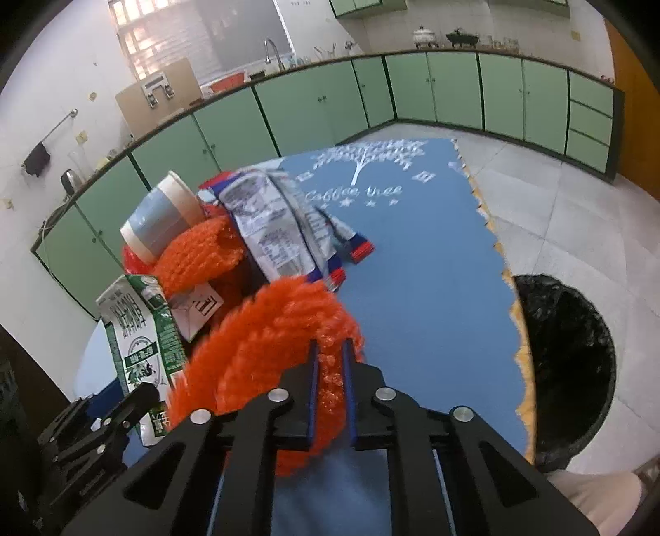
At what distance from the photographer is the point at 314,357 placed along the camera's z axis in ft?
0.331

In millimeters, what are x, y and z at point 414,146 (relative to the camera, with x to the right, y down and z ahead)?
(145, -231, 374)

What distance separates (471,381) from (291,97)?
1.927 meters

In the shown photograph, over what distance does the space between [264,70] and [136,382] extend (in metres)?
1.881

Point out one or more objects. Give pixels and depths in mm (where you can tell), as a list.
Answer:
- black-lined trash bin (565, 363)
- silver snack wrapper (268, 231): 165 mm

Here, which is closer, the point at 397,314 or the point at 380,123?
the point at 397,314

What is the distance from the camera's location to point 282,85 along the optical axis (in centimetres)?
135.0

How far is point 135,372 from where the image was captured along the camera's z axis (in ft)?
0.478

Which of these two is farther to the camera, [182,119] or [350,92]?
[350,92]

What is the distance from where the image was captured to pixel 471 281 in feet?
0.593

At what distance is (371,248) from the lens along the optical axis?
0.229 m

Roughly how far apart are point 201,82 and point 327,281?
87.58 inches

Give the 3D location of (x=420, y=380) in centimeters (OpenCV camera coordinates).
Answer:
(5.7, 6.2, 14.3)

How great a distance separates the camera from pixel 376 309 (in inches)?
7.41

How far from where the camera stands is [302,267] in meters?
0.180

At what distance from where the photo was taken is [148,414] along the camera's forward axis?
0.134 meters

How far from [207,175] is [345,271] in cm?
155.3

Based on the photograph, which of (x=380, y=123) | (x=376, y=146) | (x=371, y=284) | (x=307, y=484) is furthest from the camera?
(x=380, y=123)
